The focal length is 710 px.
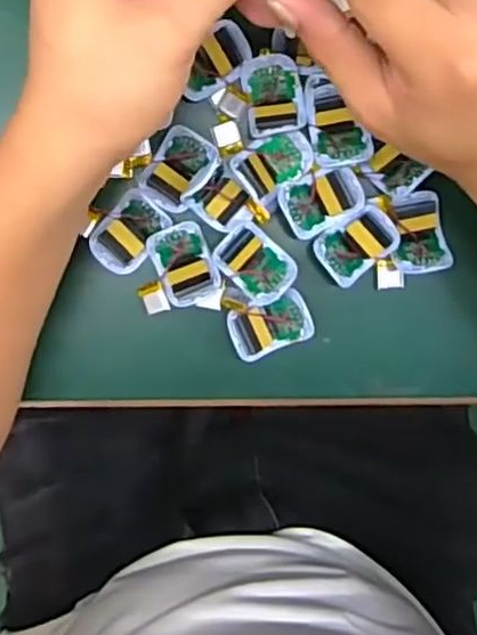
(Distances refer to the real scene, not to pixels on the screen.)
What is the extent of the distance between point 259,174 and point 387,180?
7.0cm

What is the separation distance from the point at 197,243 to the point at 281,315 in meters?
0.06

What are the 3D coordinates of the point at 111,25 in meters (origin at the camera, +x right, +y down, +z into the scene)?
(-0.047, -0.108, 0.246)

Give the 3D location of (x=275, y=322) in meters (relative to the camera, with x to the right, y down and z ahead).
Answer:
(0.019, 0.000, 0.387)

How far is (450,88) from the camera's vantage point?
9.78 inches

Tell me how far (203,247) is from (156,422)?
20.3 cm

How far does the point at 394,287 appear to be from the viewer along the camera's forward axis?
0.39 meters

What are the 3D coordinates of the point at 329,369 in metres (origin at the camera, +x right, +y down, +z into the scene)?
(0.049, 0.026, 0.402)

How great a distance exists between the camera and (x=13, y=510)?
555 millimetres

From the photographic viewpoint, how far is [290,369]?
39.9 centimetres

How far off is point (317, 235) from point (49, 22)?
18.4cm

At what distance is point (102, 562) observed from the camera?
522 millimetres

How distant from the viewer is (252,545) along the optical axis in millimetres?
490

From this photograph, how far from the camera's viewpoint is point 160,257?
37.5cm

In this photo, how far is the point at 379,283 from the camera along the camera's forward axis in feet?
1.28

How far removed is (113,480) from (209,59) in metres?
0.31

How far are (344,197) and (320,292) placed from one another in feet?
0.18

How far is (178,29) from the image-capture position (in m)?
0.25
